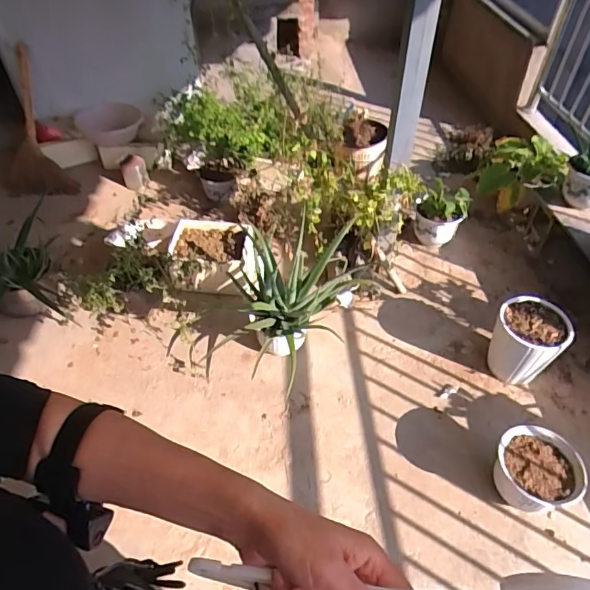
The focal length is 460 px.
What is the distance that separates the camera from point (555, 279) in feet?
7.16

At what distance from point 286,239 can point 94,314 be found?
942 mm

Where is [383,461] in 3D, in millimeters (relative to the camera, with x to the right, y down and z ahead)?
(300, 563, 1551)

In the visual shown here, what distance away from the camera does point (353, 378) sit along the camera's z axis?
180.4cm

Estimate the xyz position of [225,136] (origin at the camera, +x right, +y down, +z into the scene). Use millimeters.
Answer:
(-403, -921, 2670)

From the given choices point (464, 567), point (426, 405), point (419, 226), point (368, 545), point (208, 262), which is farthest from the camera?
point (419, 226)

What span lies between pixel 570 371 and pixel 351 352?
2.734 feet

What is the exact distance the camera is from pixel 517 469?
1.35m

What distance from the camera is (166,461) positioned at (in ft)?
1.22

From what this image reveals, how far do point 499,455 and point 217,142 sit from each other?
2222 millimetres

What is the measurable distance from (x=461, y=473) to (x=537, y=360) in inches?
18.77

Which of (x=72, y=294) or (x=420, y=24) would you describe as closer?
(x=420, y=24)

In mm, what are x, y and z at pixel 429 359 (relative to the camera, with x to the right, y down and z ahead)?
(547, 262, 1864)

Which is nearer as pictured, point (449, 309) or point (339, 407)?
point (339, 407)

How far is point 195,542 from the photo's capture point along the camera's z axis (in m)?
1.37

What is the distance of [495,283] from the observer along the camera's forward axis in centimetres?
221.8

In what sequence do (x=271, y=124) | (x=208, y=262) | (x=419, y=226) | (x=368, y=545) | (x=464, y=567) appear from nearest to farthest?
(x=368, y=545) → (x=464, y=567) → (x=208, y=262) → (x=419, y=226) → (x=271, y=124)

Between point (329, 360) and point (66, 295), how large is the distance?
1173mm

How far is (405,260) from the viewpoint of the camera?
226.5 cm

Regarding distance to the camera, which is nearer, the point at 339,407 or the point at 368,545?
the point at 368,545

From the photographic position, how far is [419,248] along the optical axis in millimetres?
2344

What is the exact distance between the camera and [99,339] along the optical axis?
1.99 m

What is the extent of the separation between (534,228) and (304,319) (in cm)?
138.8
